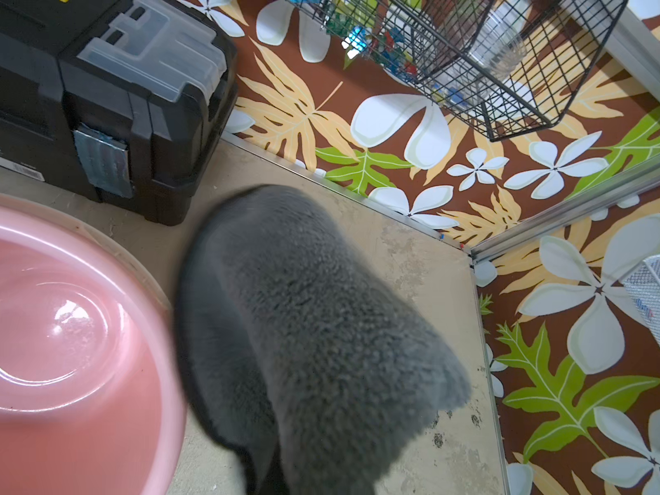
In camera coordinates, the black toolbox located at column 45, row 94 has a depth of 8.3 in.
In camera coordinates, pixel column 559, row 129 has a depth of 18.4 in.
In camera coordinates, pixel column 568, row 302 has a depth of 21.9 in.
